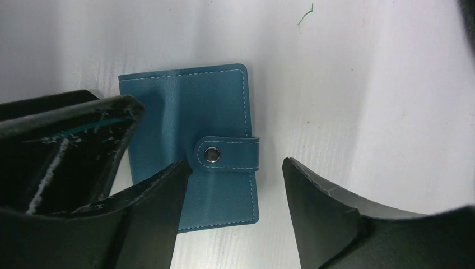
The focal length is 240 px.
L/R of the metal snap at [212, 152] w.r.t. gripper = left
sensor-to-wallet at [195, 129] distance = 147 millimeters
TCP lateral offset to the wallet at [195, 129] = 23 millimeters left
